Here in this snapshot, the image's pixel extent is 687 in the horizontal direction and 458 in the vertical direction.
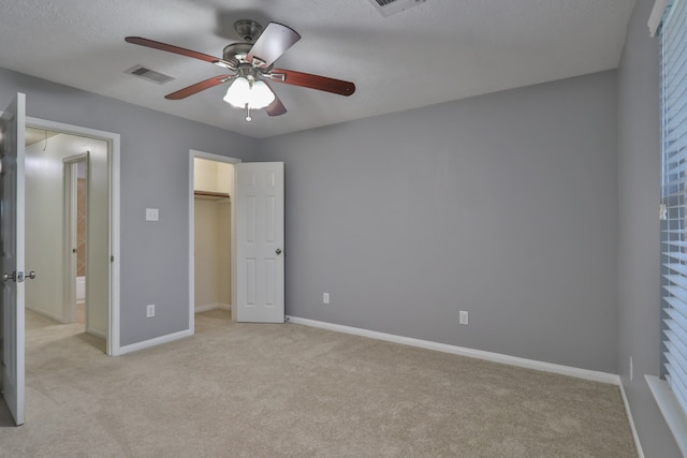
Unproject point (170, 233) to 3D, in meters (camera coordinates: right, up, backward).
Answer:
(-1.80, -0.04, -3.87)

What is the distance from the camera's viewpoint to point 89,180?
4004 mm

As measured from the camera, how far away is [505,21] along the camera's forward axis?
218 centimetres

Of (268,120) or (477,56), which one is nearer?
(477,56)

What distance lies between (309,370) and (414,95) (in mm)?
2552

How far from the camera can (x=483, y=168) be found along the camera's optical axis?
10.8 feet

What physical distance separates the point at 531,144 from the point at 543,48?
806 mm

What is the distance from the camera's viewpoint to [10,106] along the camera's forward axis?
7.77 ft

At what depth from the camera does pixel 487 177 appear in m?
3.29

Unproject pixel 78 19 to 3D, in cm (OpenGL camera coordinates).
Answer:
(-152, 121, -214)

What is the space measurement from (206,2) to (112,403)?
8.32 ft

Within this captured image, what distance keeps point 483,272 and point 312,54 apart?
229cm

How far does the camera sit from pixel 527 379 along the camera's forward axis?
286cm

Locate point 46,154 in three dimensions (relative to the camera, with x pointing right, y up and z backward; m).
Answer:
(-3.95, 0.99, -4.95)

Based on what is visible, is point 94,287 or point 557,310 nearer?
point 557,310

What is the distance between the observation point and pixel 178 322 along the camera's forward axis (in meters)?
3.93

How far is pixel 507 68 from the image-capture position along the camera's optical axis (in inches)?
110

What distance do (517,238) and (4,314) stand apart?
3.79 m

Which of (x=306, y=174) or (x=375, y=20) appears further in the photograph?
(x=306, y=174)

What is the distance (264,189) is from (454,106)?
7.78ft

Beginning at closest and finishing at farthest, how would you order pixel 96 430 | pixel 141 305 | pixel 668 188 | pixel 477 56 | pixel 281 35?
pixel 668 188 < pixel 281 35 < pixel 96 430 < pixel 477 56 < pixel 141 305

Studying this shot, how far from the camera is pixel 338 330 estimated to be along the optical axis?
4184mm

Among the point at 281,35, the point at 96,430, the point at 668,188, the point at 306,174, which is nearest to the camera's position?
the point at 668,188
